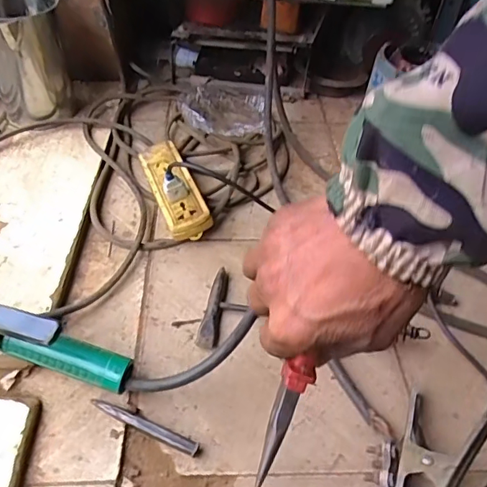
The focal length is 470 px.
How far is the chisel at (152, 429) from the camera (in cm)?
47.7
